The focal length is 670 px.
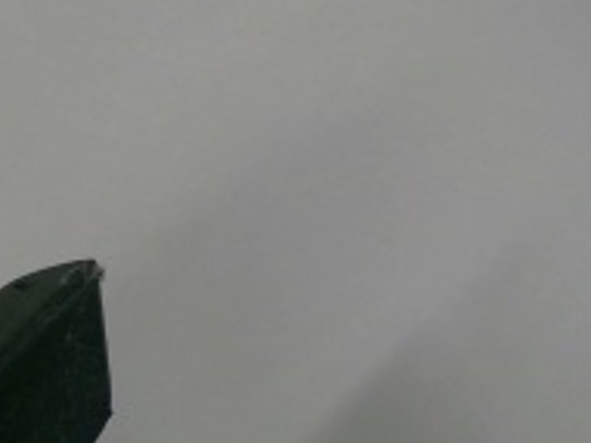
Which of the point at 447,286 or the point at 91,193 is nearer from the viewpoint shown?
the point at 447,286

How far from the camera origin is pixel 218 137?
0.689 ft

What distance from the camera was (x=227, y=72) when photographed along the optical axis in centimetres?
22.7

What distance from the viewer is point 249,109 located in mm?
216

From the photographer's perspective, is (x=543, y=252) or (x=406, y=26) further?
(x=406, y=26)

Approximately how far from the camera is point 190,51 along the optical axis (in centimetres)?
23.6

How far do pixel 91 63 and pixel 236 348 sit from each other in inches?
4.95

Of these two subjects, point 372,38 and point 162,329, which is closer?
point 162,329

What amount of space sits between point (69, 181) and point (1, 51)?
0.075 meters

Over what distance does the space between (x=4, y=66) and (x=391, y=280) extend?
16.2 cm

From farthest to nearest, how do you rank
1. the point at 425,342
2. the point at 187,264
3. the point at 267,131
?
the point at 267,131, the point at 187,264, the point at 425,342

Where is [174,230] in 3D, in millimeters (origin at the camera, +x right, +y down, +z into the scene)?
(-34, 3, 191)

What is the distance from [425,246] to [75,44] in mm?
149

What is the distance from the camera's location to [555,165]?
0.186 metres

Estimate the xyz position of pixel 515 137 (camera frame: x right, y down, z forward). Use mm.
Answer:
(64, -24, 194)

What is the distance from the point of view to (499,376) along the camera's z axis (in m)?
0.153

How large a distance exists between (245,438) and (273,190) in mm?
72

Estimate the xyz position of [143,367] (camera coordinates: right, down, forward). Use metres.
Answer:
(-0.038, 0.036, 0.167)

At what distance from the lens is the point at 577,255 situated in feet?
0.555

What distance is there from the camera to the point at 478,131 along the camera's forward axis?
7.77 inches

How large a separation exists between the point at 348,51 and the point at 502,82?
0.170 ft

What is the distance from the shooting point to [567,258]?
0.553 ft

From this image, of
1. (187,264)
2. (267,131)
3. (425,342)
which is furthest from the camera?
(267,131)
